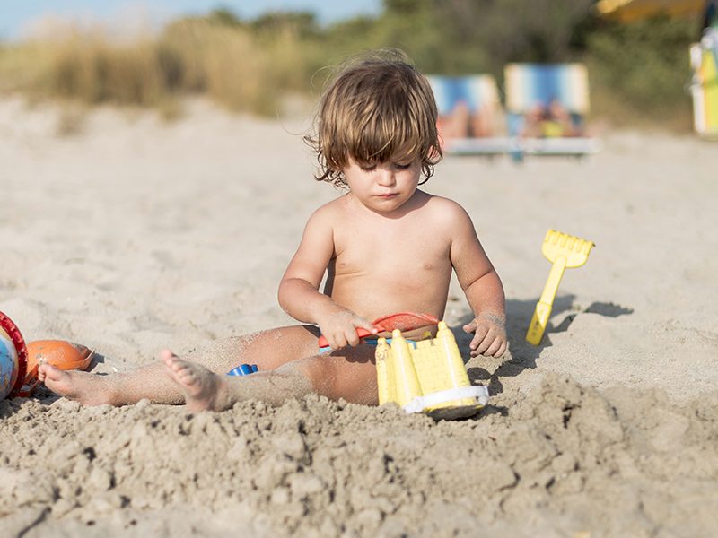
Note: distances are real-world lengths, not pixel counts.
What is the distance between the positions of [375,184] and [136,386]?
0.85m

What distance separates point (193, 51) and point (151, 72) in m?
0.84

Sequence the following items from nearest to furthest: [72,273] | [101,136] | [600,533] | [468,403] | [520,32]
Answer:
1. [600,533]
2. [468,403]
3. [72,273]
4. [101,136]
5. [520,32]

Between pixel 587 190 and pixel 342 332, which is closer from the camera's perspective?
pixel 342 332

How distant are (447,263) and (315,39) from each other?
16505mm

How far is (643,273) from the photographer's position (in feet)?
12.3

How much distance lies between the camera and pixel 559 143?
982 centimetres

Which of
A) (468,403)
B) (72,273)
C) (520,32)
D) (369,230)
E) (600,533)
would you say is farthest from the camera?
(520,32)

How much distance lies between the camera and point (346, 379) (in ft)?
7.50

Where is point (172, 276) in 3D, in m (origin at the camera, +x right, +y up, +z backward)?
(-0.81, -0.03, -3.72)

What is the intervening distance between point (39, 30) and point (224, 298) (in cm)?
927

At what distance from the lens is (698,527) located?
5.32 feet

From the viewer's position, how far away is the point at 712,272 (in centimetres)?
370

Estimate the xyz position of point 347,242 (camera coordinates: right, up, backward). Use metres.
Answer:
(-0.03, 0.08, -2.54)

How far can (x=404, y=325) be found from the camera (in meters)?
2.34

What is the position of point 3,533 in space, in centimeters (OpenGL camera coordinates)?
(-68, -51, -164)

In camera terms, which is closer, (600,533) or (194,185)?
(600,533)

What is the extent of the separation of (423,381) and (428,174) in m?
0.74

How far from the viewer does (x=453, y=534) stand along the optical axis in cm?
162

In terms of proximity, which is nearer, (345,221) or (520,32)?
(345,221)

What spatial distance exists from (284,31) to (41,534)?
12331mm

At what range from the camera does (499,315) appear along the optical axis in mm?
2457

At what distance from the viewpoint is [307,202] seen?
18.5 feet
